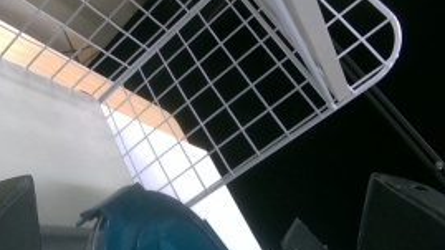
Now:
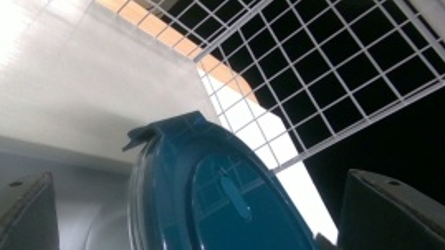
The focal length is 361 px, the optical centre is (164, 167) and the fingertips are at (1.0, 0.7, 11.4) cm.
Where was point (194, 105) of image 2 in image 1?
[107, 150]
